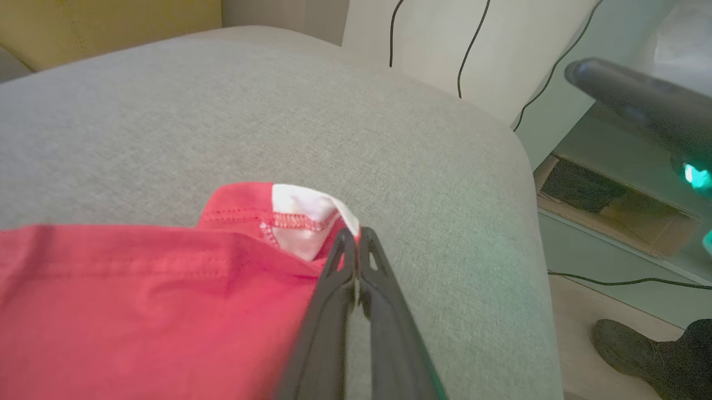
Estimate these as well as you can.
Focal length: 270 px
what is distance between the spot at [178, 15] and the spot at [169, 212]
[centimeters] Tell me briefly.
The 3D distance between the spot at [178, 15] and the spot at [169, 212] comes to 49.1 cm.

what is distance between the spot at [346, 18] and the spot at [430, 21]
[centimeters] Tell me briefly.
The 3D distance between the spot at [346, 18] and the spot at [430, 21] comes to 21.9 cm.

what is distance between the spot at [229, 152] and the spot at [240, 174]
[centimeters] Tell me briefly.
The 3D distance between the spot at [229, 152] and the spot at [240, 174] comes to 2.3 cm.

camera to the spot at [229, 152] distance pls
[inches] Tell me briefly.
The range from the camera to the spot at [229, 152] is 7.5 in.

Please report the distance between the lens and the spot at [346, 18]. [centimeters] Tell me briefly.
Measured from the camera, the spot at [346, 18] is 69.2 cm away.

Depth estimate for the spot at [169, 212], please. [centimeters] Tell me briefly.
From the lens, the spot at [169, 212] is about 14.9 cm away.

